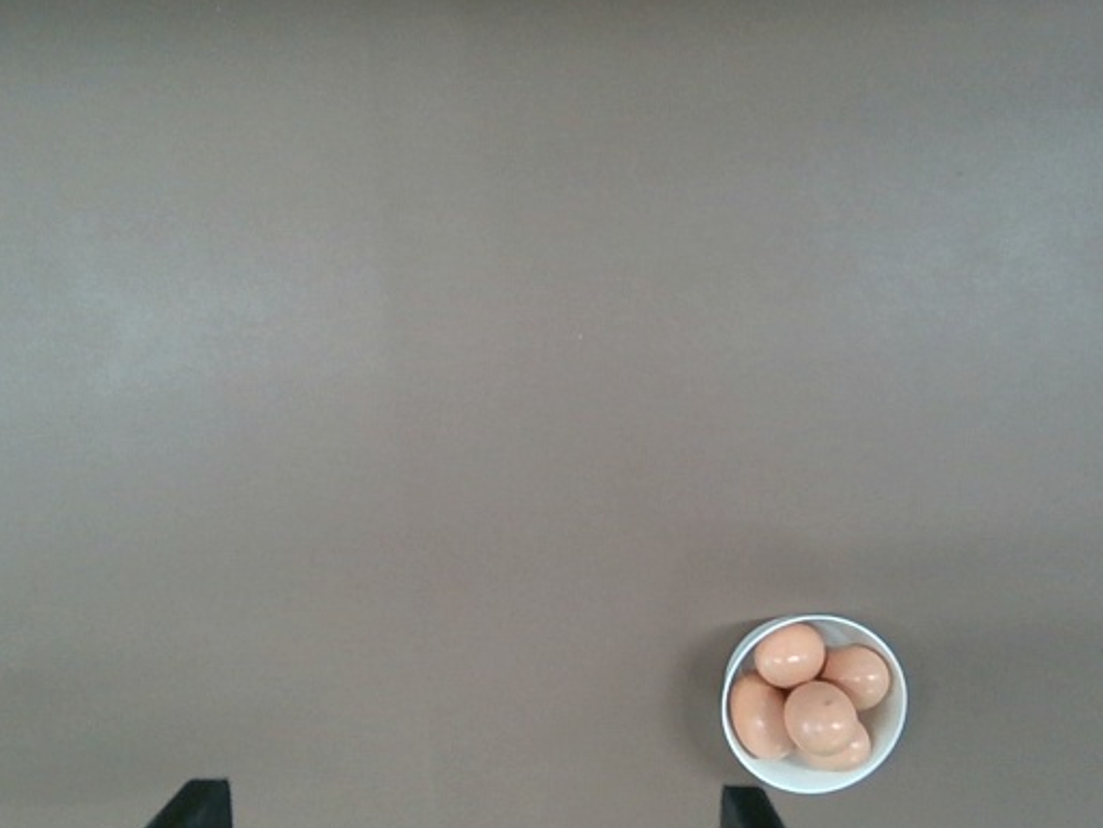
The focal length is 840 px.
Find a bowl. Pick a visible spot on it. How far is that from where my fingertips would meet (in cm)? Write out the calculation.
Where the fingertips would meet: pixel (483, 803), depth ≈ 16.4 cm
Bowl: pixel (788, 775), depth ≈ 53.4 cm
Forward = object depth − fingertip depth = 53.4 − 16.4 = 37.0 cm
Right of the fingertips ≈ 17.2 cm
Down from the fingertips ≈ 11.8 cm
Distance = √(forward² + right² + down²) = √(37.0² + 17.2² + 11.8²) = 42.5 cm
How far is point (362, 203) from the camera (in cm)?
53.8
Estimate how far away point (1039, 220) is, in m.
0.534
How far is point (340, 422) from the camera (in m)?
0.555
